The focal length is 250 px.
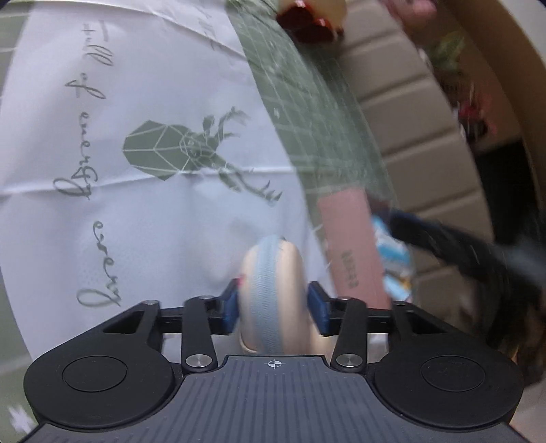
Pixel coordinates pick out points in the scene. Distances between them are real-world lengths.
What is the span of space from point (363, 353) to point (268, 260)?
87 millimetres

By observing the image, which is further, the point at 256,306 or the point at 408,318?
the point at 256,306

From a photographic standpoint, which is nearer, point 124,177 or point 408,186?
point 124,177

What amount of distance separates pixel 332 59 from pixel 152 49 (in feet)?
2.39

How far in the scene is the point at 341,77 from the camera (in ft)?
2.30

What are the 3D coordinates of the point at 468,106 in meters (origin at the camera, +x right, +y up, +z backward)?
(0.676, 0.418, -0.623)

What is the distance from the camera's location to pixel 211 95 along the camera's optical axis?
0.728 feet

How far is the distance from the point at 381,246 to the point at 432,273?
0.49 meters

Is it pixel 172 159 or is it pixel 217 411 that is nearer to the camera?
pixel 217 411

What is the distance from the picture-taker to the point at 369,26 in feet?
2.04

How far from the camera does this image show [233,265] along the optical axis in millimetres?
187

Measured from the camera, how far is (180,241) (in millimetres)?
156

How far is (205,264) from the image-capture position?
0.547ft

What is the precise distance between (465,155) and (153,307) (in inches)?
32.08

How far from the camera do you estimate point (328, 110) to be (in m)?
0.54

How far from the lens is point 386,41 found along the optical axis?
611 mm

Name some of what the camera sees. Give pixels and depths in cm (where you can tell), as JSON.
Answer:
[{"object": "pink box", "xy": [351, 245], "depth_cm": 31.4}, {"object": "padded beige headboard", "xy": [409, 136], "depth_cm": 64.4}, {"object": "printed green deer", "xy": [191, 153], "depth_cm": 18.4}, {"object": "pale blue zip band", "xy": [271, 290]}, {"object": "bedspread", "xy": [153, 102], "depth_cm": 16.3}]

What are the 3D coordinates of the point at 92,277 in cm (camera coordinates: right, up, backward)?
(-9.3, -2.7, -10.5)
